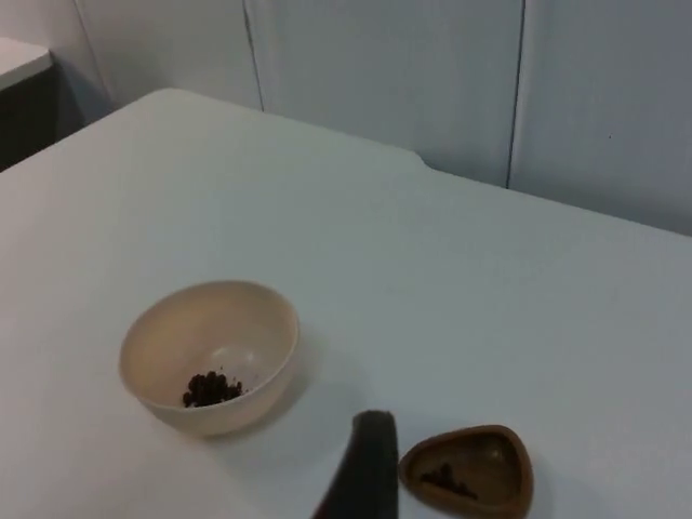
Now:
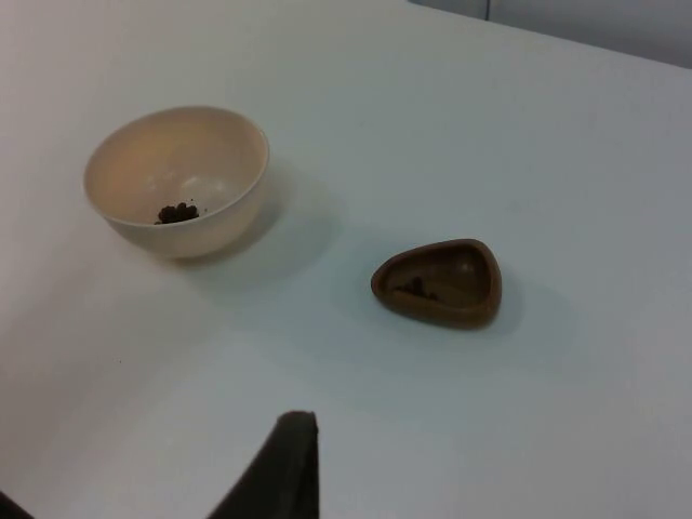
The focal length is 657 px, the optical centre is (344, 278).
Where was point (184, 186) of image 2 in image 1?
[213, 356]
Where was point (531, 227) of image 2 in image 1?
[559, 409]
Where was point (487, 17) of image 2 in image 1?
[505, 183]
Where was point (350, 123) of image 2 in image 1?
[376, 290]
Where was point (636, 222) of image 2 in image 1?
[665, 406]
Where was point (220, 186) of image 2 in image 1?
[249, 355]
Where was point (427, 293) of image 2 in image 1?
[457, 482]
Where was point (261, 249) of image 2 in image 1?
[287, 424]
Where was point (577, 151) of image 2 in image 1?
[601, 327]
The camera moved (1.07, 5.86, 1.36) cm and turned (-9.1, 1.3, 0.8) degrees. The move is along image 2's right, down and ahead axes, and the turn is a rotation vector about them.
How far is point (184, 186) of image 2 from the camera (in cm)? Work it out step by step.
Same point in image 1: (213, 356)
Lens distortion: small
Without the rotation = (213, 356) rotated by (9.1, -1.3, -0.8) degrees = (199, 253)
Parallax in y = 253 - 186 = 67 px
Pixels from centre = 253 - 278 = -25 px
Depth = (focal length × move down - pixels from centre × move ahead) / parallax = (657 × 5.86 - (-25) × 1.36) / 67 = (3850.02 - (-34)) / 67 = 3884.02 / 67 = 58.0 cm
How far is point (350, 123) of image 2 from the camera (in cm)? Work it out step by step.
Same point in image 1: (376, 290)
Lens distortion: small
Without the rotation = (376, 290) rotated by (9.1, -1.3, -0.8) degrees = (361, 185)
Parallax in y = 185 - 123 = 62 px
Pixels from centre = 185 - 278 = -93 px
Depth = (focal length × move down - pixels from centre × move ahead) / parallax = (657 × 5.86 - (-93) × 1.36) / 62 = (3850.02 - (-126.48)) / 62 = 3976.5 / 62 = 64.1 cm
